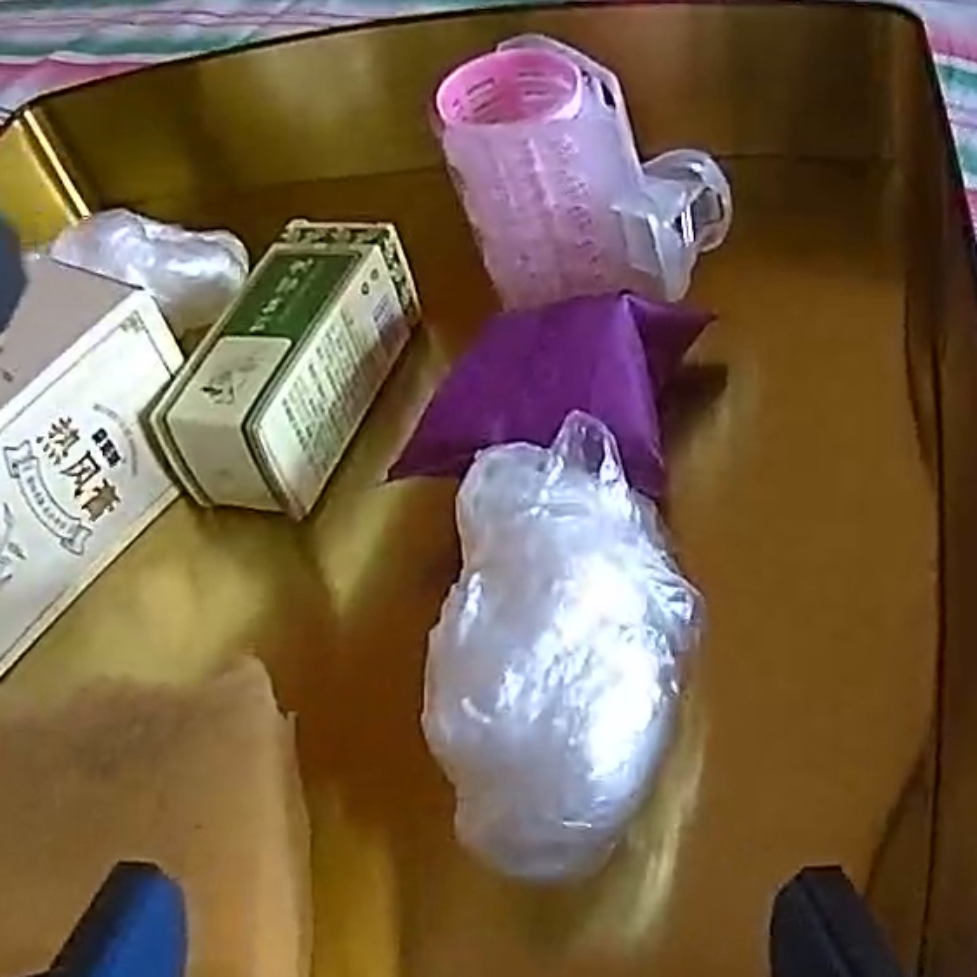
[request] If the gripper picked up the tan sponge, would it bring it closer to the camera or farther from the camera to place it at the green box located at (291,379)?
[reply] farther
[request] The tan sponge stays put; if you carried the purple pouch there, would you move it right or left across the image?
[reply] left
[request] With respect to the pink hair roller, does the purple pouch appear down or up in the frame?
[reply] down
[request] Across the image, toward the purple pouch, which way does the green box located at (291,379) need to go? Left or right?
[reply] right
